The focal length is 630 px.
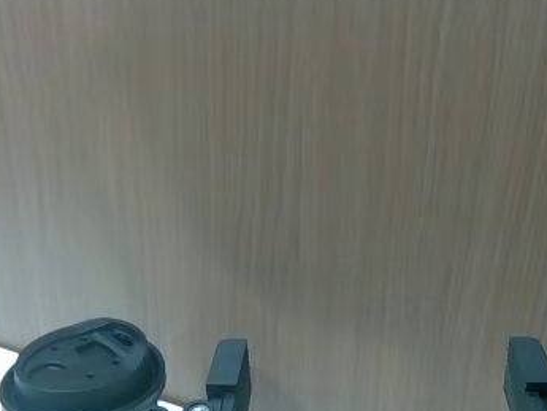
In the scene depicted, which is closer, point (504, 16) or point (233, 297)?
point (504, 16)

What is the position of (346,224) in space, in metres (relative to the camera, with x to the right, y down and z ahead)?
(0.046, 0.012, 0.387)

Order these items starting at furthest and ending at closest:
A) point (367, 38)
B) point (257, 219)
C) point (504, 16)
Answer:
point (257, 219)
point (367, 38)
point (504, 16)

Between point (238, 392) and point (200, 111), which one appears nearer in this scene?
point (238, 392)

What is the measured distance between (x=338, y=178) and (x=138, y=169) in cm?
14.8

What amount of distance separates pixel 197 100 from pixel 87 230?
0.489ft

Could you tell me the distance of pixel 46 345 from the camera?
1.255 ft

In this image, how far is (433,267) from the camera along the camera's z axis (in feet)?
1.214

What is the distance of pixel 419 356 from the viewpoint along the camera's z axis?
0.395m

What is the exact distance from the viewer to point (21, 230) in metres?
0.519

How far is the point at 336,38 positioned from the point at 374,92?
0.037m

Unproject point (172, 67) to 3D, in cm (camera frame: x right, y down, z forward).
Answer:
(-6.3, -8.7, 40.5)

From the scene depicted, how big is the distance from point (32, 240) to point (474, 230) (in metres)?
0.349

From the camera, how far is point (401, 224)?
0.370 meters

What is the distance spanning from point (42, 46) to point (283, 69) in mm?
182

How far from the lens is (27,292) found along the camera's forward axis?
542 mm

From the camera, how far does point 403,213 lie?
367 mm

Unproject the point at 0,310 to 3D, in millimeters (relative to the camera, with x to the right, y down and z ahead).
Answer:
(-236, 91, 565)

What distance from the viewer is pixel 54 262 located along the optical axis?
51.4 centimetres

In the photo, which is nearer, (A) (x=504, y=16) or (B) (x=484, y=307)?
(A) (x=504, y=16)

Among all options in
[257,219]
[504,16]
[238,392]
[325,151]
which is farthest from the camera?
[257,219]

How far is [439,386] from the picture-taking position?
395 millimetres

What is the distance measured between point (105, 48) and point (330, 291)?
0.217 m
